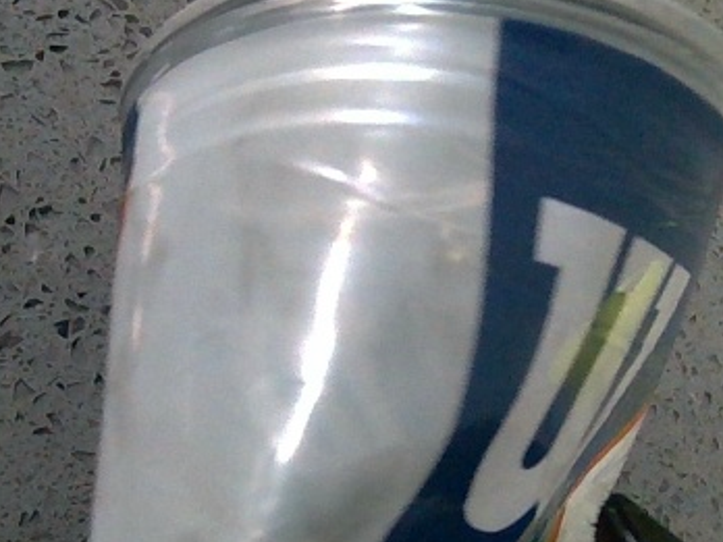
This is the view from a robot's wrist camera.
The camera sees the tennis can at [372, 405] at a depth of 7.0cm.
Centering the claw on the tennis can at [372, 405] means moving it 0.3cm left and 2.9cm up.
